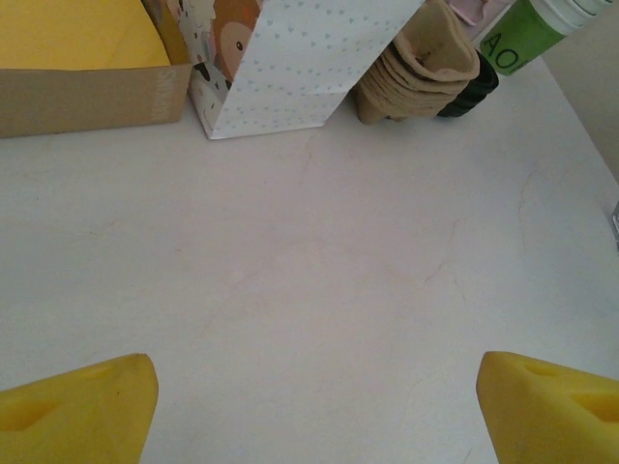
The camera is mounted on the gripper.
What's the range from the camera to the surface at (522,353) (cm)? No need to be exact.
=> 35cm, roughly.
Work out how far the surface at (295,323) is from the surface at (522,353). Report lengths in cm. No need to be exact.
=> 23cm or so.
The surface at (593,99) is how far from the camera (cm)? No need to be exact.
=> That's 67cm.
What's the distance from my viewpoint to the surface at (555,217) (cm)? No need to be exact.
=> Its depth is about 47cm.
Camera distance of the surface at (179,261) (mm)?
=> Around 246mm.
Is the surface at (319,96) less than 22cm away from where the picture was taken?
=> No
